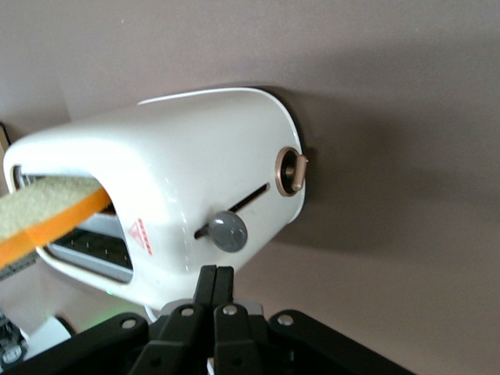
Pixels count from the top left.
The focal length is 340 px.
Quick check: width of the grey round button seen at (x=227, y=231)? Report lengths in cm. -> 2.3 cm
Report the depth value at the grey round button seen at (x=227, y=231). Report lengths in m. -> 0.183 m
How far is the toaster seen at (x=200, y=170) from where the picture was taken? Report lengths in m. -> 0.196 m
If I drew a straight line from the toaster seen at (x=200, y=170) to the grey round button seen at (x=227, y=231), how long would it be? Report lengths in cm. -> 3.9 cm
